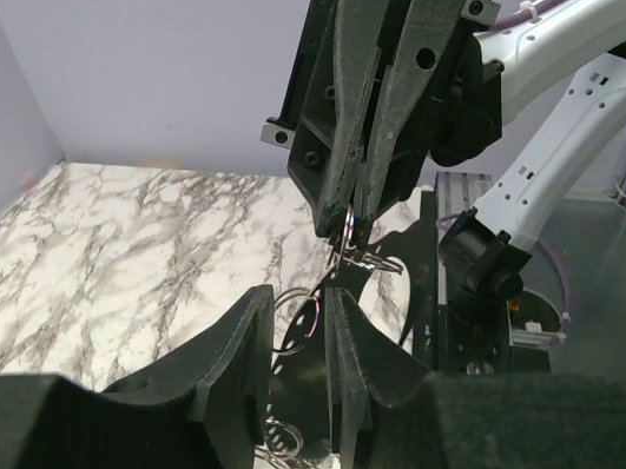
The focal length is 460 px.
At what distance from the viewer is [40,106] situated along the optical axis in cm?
87.6

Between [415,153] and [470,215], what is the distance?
30.8 cm

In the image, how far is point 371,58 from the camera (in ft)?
0.567

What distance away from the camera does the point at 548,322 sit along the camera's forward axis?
571 mm

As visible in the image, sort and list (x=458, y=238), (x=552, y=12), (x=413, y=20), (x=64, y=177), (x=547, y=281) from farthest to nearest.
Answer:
(x=64, y=177), (x=547, y=281), (x=458, y=238), (x=552, y=12), (x=413, y=20)

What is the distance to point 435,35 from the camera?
0.585ft

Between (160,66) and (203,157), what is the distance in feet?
0.583

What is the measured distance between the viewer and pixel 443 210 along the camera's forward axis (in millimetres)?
742

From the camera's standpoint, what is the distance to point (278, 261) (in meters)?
0.680

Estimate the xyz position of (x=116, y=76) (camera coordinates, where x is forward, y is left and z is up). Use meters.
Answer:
(0.805, 0.341, 0.275)

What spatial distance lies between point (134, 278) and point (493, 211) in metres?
0.492

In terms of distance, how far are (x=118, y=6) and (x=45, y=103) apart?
271 mm

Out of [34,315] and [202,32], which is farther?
[202,32]

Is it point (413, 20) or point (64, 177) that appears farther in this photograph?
point (64, 177)

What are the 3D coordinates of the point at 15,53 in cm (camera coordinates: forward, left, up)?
(81.1, 51.9, 31.6)

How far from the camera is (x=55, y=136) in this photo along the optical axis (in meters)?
0.919

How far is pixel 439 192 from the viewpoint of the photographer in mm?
778

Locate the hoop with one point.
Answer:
(298, 315)
